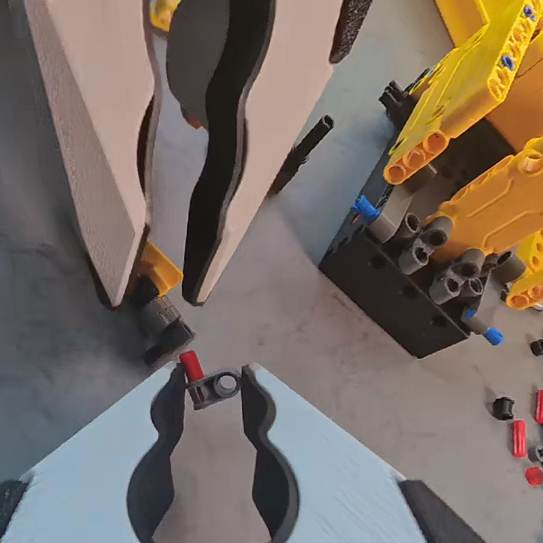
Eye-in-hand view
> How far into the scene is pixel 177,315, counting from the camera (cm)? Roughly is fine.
16 cm.
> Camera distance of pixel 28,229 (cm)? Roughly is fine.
16 cm.
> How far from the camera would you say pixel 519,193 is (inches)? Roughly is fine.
7 in.
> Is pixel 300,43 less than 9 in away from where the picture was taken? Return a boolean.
True
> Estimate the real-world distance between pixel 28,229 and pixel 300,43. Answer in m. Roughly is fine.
0.09 m.
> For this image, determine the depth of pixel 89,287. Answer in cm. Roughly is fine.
16 cm.
